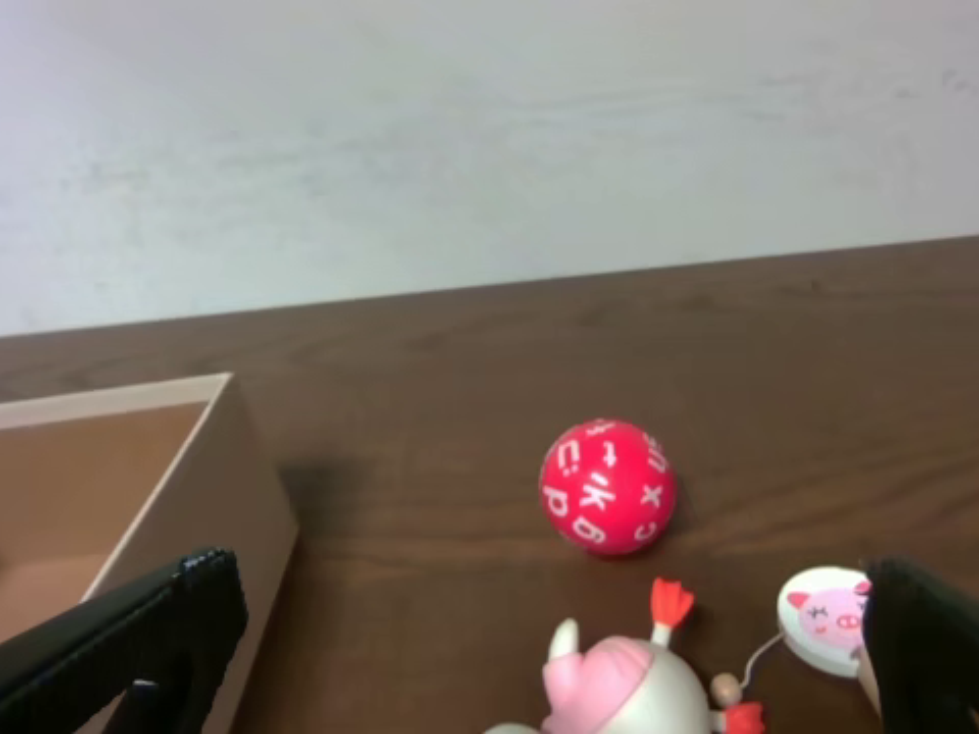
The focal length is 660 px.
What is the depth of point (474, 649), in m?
0.285
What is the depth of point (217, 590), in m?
0.091
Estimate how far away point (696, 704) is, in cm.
21.1
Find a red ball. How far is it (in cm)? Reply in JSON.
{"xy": [606, 476], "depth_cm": 28.4}
